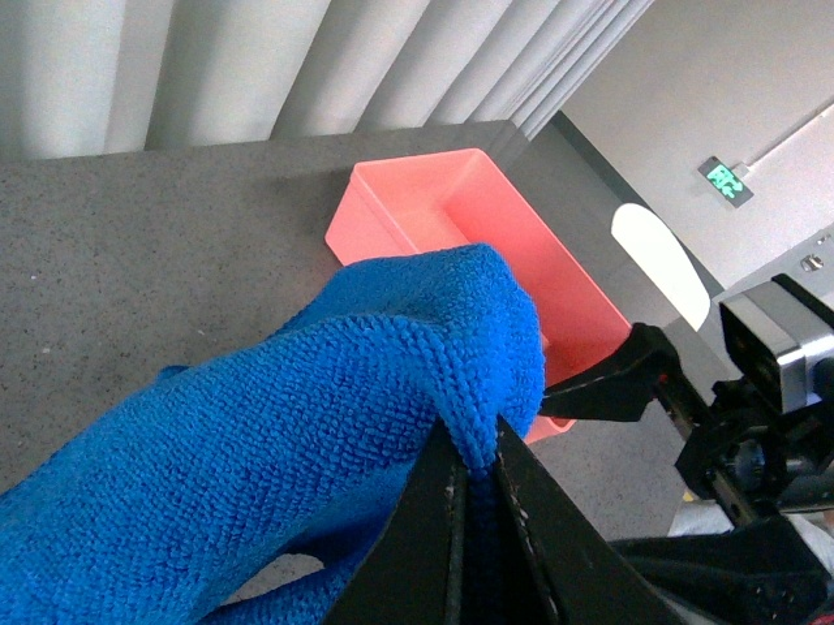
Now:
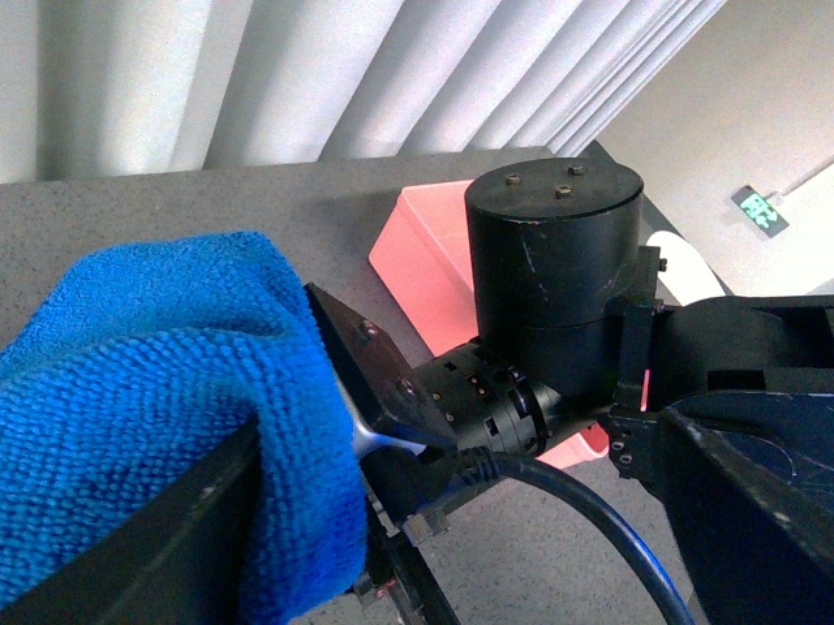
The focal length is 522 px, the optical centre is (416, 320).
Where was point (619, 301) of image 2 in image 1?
moved
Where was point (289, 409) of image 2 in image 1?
moved
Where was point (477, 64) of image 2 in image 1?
[430, 36]
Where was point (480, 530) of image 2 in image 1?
hidden
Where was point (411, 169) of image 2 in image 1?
[369, 146]
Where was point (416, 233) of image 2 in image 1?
[367, 211]
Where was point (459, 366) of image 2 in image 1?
moved
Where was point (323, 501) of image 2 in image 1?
moved
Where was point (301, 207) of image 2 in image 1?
[251, 189]
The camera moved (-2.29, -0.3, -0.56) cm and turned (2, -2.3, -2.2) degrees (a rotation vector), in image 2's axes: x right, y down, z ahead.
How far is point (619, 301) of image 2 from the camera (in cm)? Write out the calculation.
Same point in image 1: it moved, so can't triangulate
Estimated depth ≈ 18.1 cm
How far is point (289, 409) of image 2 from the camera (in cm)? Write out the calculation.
Same point in image 1: it moved, so can't triangulate
Estimated depth ≈ 8.9 cm
